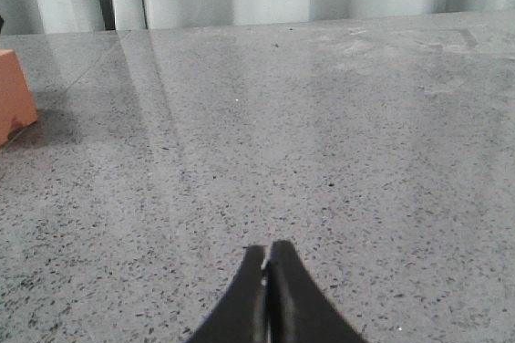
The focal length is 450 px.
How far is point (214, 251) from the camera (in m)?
0.23
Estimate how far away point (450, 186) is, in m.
0.27
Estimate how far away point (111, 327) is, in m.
0.19
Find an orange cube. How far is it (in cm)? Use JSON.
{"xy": [6, 103], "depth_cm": 34.4}
